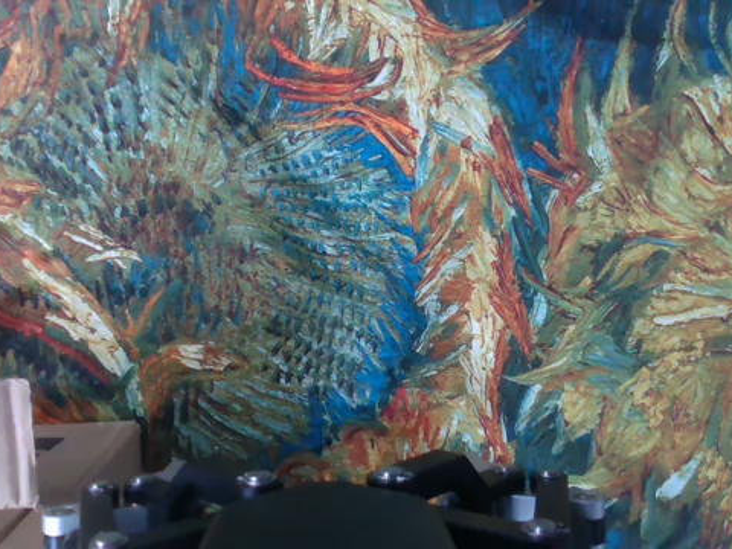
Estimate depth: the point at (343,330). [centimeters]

42.0 cm

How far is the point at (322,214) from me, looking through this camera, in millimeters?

415 mm

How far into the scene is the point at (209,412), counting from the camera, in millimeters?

415 mm

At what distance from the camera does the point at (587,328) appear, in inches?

16.9 in

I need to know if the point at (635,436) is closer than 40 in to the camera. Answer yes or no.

yes

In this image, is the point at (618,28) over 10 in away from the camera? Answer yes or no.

yes

